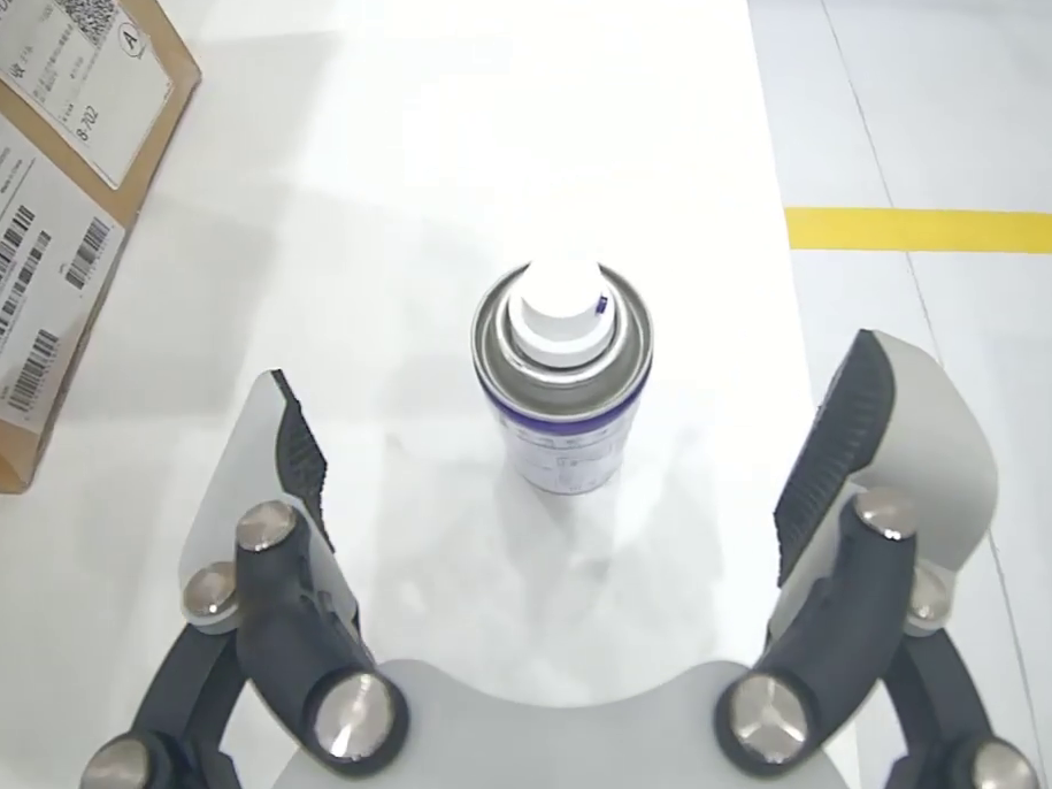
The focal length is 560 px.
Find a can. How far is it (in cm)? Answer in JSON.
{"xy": [561, 334], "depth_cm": 11.8}
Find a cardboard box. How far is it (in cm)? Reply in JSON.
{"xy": [30, 73], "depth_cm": 19.8}
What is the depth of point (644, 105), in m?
0.290
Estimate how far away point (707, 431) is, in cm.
21.7
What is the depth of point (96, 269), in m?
0.238
